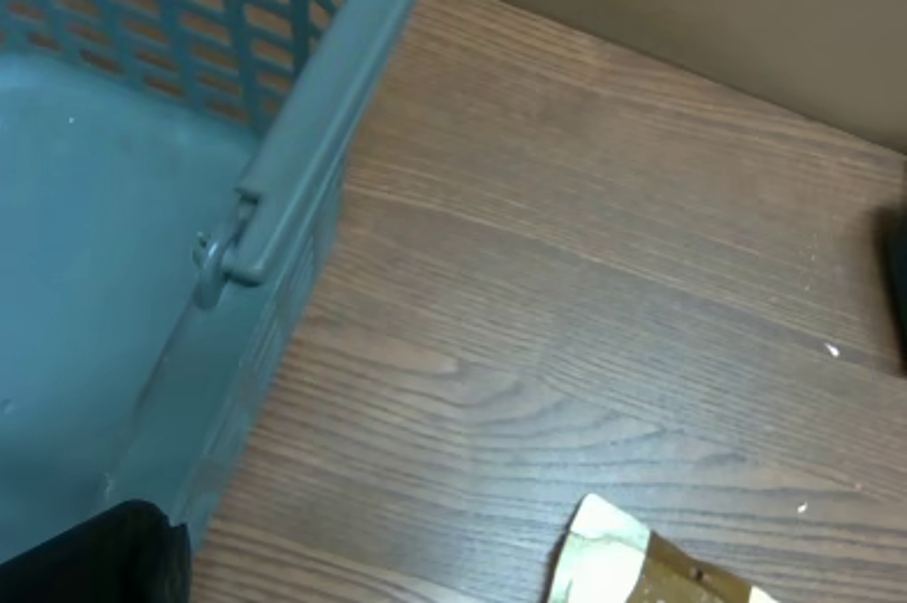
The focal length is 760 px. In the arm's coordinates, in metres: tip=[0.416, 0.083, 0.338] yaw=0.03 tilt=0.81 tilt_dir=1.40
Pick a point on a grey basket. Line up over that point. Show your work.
Grey basket: pixel (96, 33)
Going straight down, the gripper lands at: (401, 538)
Offset right in the picture ≈ -0.178 m
Offset up in the picture ≈ 0.245 m
Picture right, in the arm's axes = (cos(yaw), sin(yaw)) = (cos(0.03), sin(0.03)) = (1.000, 0.030)
Picture up, in the arm's axes = (-sin(yaw), cos(yaw)) = (-0.030, 1.000)
Move = offset right × picture right + offset up × picture up = -0.178 × (1.000, 0.030) + 0.245 × (-0.030, 1.000) = (-0.185, 0.240) m
Goal = tip + move = (0.416, 0.083) + (-0.185, 0.240) = (0.231, 0.323) m
Length of the move = √((-0.185)² + 0.240²) = 0.303 m
Lined up before the move (within 0.02 m)? 0.303 ≥ 0.02, so no
